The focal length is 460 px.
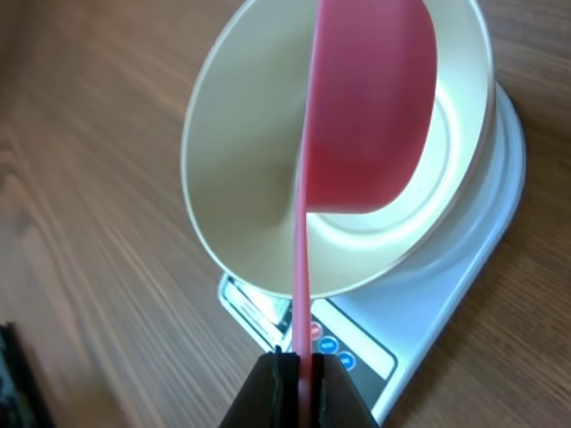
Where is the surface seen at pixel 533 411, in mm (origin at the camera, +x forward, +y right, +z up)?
(221, 122, -97)

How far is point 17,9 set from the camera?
2.497ft

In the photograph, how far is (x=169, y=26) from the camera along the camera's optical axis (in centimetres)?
48.4

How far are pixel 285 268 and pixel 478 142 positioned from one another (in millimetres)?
117

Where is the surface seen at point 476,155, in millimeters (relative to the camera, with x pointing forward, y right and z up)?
(159, 68, 21)

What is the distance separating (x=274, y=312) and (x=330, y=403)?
242 mm

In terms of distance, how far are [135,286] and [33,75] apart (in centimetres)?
44.0

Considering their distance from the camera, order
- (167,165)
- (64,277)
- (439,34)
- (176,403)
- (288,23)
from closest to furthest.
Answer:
1. (439,34)
2. (288,23)
3. (176,403)
4. (167,165)
5. (64,277)

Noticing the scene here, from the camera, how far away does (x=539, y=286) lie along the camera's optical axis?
0.23m

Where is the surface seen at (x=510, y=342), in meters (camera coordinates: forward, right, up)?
(0.233, 0.117, -0.066)

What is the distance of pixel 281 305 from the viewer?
306 millimetres

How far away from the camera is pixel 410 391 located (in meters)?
0.26

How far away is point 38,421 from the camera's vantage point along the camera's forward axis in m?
0.50

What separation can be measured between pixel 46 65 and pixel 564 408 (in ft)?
2.39

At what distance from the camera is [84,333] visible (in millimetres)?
486

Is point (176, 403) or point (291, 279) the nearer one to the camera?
point (291, 279)

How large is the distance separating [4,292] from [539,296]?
646 mm

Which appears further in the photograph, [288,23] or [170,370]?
[170,370]

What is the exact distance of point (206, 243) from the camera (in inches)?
9.23

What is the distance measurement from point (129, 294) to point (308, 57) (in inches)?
11.61

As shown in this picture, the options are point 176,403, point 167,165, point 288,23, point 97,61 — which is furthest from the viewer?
point 97,61

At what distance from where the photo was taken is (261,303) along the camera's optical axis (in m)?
0.32

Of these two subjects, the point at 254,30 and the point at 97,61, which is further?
the point at 97,61
